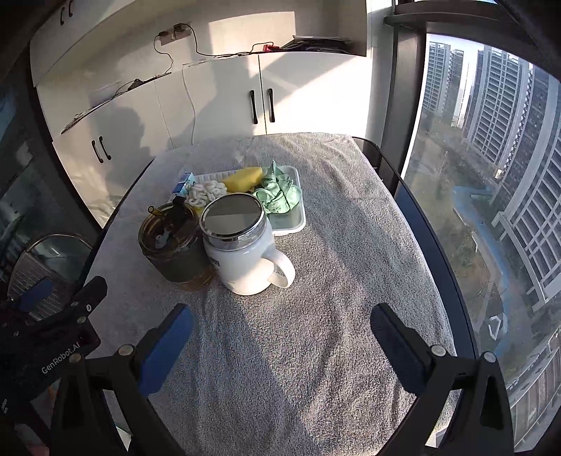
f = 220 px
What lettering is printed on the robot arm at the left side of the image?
GenRobot.AI
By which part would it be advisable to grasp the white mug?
By its side handle
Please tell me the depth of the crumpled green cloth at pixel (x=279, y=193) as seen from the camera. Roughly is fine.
~14 inches.
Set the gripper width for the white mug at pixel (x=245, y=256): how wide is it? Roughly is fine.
~3 inches.
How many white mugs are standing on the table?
One
